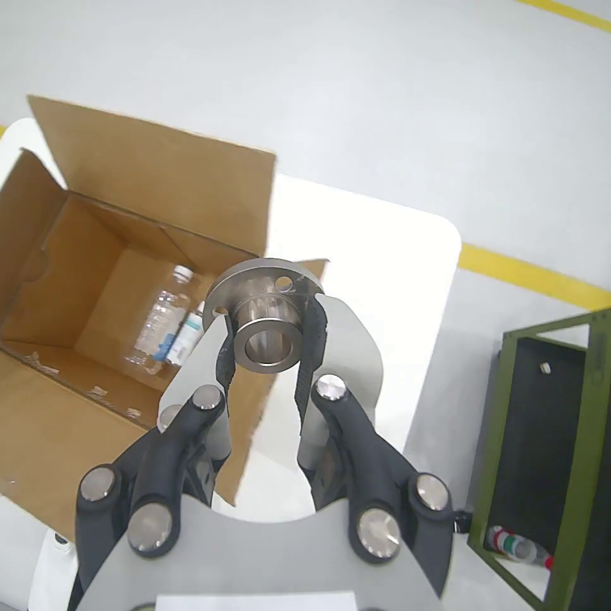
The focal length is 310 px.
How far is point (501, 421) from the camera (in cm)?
86.6
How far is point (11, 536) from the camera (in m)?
1.062
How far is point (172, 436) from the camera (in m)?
0.078
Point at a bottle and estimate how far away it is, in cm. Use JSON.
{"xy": [169, 306], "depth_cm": 48.0}
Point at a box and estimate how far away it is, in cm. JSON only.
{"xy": [59, 272], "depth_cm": 43.9}
